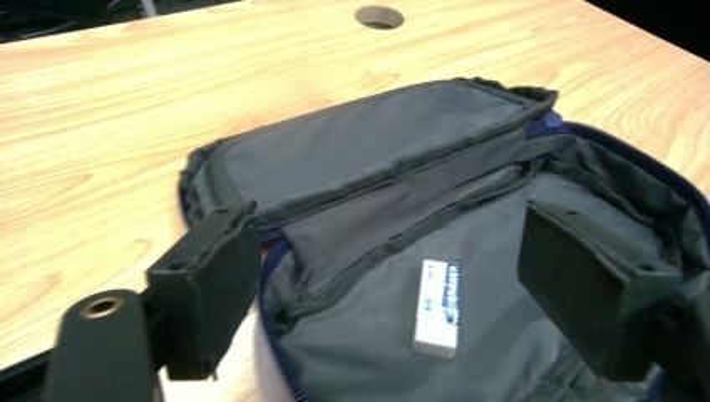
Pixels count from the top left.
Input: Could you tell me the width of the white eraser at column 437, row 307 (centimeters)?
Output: Around 1.7 cm
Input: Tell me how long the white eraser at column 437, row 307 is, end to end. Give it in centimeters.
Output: Around 4.3 cm
